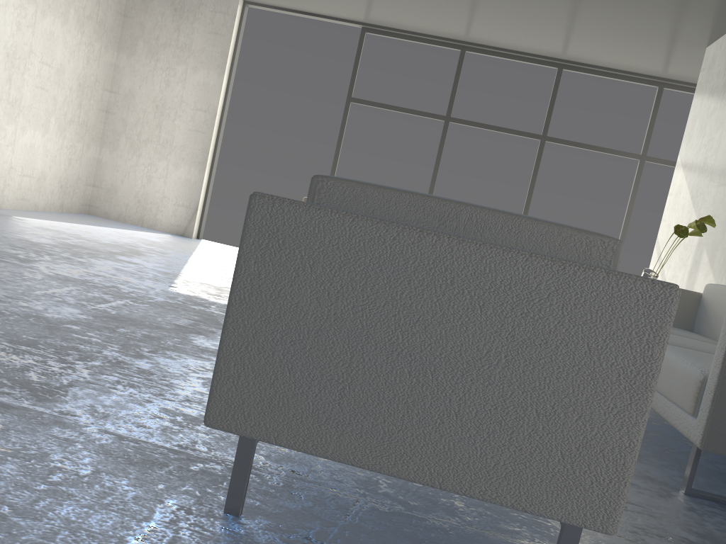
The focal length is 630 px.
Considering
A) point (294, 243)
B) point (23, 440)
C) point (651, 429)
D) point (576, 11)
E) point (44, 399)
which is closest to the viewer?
point (294, 243)

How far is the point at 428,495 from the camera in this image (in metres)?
1.45

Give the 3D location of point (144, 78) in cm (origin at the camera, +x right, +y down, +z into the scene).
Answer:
(-226, -201, 651)

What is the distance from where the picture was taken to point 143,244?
16.7ft

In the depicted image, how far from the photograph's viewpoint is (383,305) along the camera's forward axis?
3.57 feet

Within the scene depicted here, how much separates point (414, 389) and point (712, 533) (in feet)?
3.47

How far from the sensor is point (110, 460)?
4.19 feet

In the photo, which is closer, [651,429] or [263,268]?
[263,268]

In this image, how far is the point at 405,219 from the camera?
3.74ft

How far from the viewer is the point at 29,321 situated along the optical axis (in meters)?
2.15

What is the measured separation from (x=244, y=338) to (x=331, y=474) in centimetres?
49

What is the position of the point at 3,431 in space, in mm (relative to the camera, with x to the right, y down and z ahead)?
(-740, 329, 1296)

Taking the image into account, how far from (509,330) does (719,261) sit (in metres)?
3.43

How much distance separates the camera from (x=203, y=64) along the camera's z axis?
6420mm

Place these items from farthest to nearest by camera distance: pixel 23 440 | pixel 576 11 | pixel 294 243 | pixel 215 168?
pixel 215 168 > pixel 576 11 > pixel 23 440 > pixel 294 243

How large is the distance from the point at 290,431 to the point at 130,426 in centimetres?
54

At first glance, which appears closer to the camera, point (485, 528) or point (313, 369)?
point (313, 369)

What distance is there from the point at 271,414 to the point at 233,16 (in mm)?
6056

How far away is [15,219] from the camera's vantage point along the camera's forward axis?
4.89 m

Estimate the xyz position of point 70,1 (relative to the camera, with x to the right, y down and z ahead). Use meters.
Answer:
(-2.64, -2.44, 5.67)

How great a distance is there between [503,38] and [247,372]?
216 inches

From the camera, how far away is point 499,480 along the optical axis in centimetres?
108
